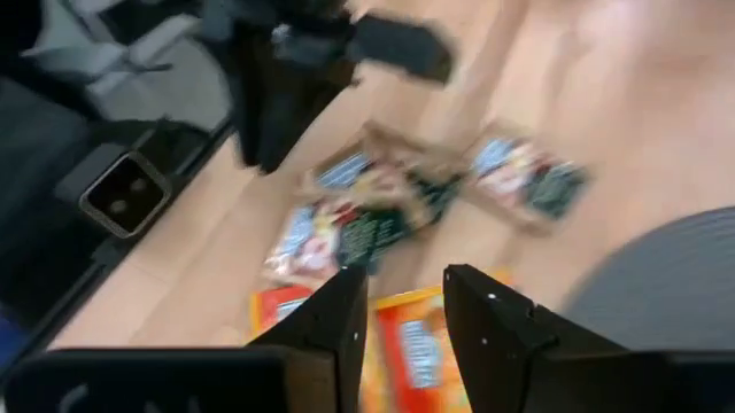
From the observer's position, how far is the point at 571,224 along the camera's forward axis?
223 millimetres

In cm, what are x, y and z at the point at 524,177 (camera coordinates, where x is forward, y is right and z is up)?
(24.1, 10.0, 2.0)

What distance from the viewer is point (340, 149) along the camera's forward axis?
0.28m

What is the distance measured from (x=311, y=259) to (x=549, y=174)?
6.37 inches

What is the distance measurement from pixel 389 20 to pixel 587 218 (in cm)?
16.4

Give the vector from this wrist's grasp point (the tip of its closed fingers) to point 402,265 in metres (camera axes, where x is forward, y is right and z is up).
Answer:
(0.112, 0.009, -0.015)

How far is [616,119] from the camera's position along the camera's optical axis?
0.27 metres

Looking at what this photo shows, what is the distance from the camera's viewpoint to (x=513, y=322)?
0.07 metres

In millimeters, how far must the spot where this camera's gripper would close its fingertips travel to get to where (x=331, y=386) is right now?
55

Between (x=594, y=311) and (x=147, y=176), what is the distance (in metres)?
0.27

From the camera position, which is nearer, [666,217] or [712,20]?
[666,217]

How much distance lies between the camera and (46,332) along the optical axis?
22.0 cm

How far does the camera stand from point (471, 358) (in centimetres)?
8.4

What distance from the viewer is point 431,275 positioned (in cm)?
21.6

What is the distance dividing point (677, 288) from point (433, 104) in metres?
0.19

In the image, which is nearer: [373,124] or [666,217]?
[666,217]

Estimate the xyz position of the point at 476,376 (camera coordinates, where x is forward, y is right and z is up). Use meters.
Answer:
(0.082, 0.024, -0.038)

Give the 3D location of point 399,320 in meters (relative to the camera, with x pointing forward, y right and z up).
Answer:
(0.201, 0.016, -0.061)

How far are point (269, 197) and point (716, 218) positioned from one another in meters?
0.28

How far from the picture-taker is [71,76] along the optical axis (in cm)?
62.8

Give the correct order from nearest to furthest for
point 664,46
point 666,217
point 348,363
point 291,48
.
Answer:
point 348,363, point 291,48, point 666,217, point 664,46

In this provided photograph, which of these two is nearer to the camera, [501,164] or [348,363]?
[348,363]

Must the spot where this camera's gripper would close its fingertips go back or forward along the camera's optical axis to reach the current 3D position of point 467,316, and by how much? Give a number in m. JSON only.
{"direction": "back", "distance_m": 0.023}

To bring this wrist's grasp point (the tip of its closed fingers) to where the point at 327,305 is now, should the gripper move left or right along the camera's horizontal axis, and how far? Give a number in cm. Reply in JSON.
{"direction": "left", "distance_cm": 1.9}

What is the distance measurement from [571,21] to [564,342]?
1.211ft

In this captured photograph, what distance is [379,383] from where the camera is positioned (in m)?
0.18

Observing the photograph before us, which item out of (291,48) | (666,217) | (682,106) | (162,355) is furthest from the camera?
(682,106)
